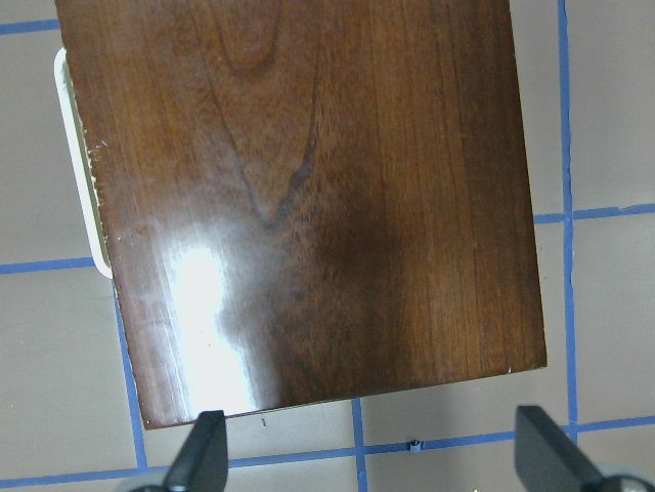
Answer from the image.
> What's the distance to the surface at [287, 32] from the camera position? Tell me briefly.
About 271 mm.
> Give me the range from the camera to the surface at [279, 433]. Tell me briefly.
523 mm or so.
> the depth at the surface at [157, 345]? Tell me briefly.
It's about 291 mm away.
